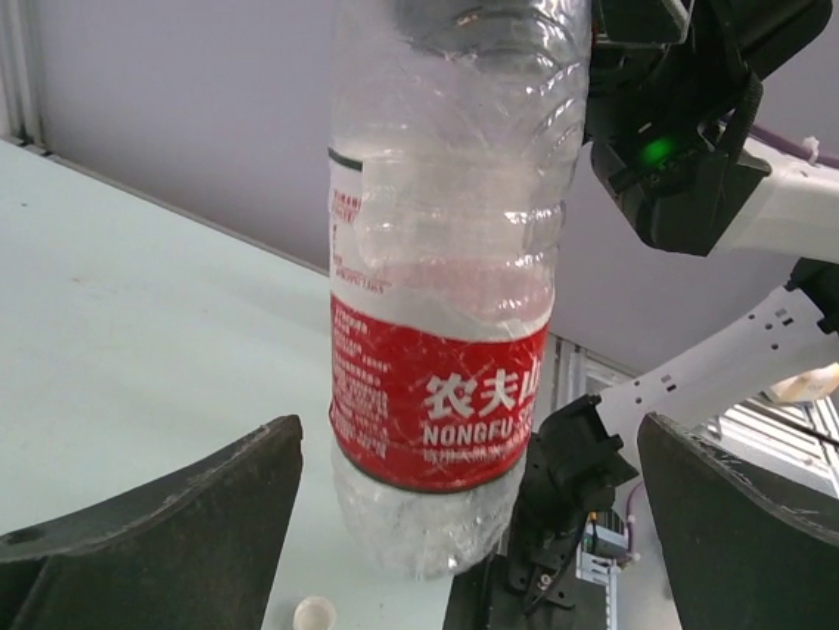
Relative to where the hand is now, is the white cap at (316, 615) left or right?

Left

What is the depth value of the white cap at (316, 615) (centimeters)?

45.2 centimeters

